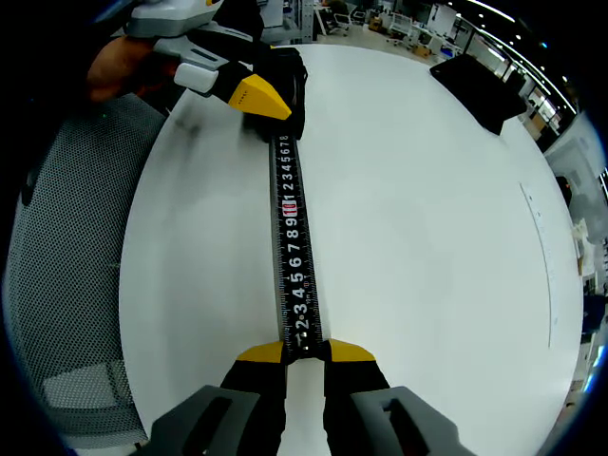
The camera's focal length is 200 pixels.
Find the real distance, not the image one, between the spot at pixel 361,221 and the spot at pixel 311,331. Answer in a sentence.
The straight-line distance between the spot at pixel 361,221 and the spot at pixel 311,331 is 91 mm.
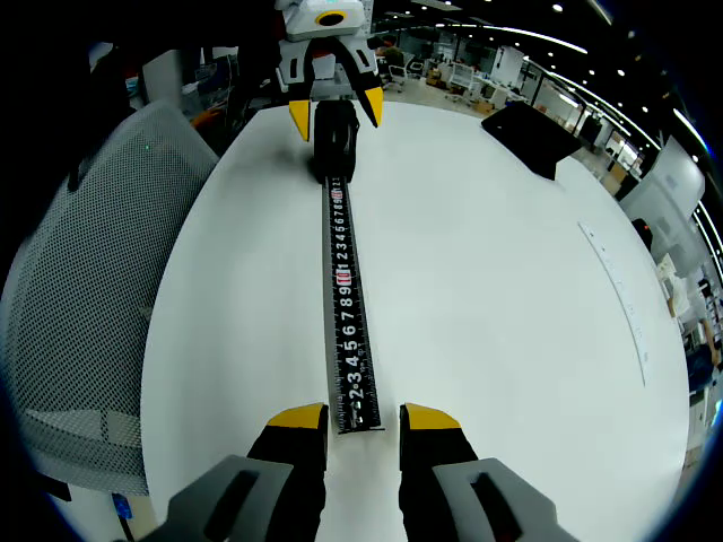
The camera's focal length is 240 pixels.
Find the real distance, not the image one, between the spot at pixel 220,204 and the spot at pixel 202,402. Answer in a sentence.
The straight-line distance between the spot at pixel 220,204 and the spot at pixel 202,402 is 209 mm.
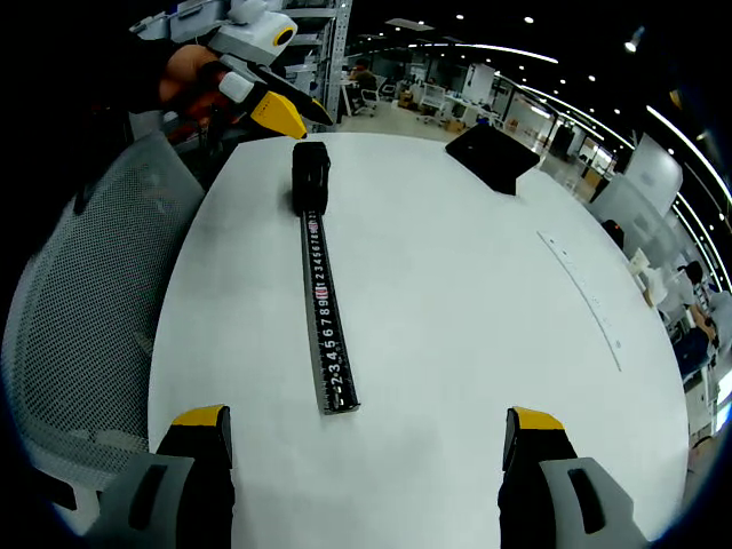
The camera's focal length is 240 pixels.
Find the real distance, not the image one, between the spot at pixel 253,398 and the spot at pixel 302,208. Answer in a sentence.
The straight-line distance between the spot at pixel 253,398 and the spot at pixel 302,208 is 228 mm.
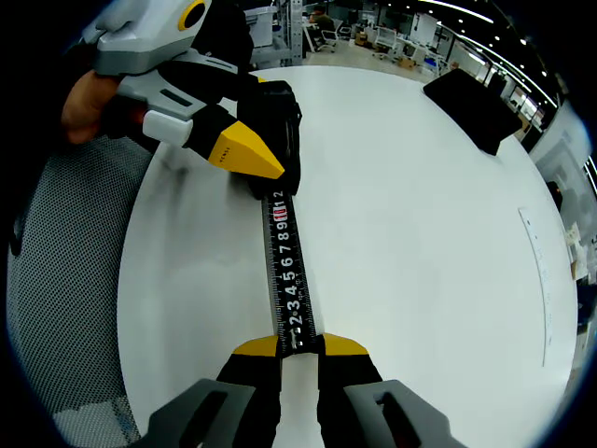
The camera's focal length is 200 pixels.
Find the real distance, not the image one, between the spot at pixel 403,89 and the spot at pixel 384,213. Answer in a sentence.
The straight-line distance between the spot at pixel 403,89 and the spot at pixel 384,213 is 358 mm.
